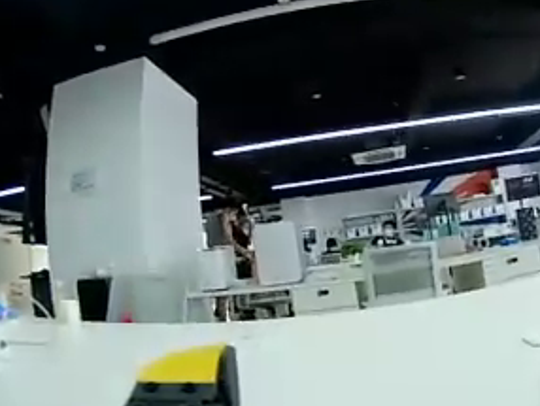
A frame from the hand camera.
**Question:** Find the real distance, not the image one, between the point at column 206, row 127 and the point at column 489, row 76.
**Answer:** Around 3448 mm.

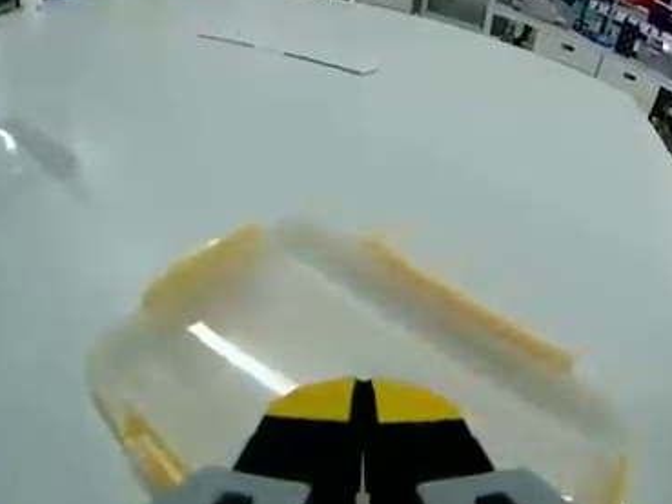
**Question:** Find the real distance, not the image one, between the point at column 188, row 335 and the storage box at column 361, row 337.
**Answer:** Around 75 mm.

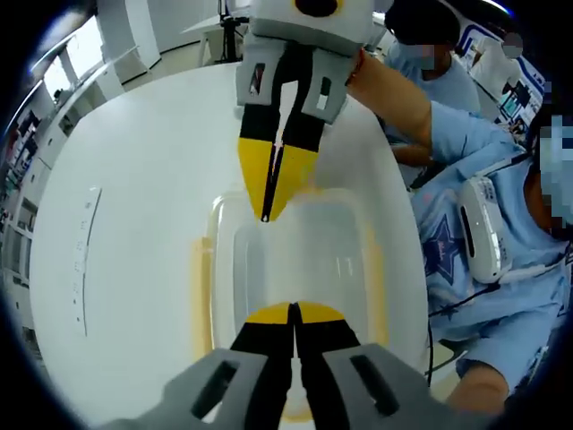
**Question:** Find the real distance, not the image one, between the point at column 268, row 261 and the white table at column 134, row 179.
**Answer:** Around 276 mm.

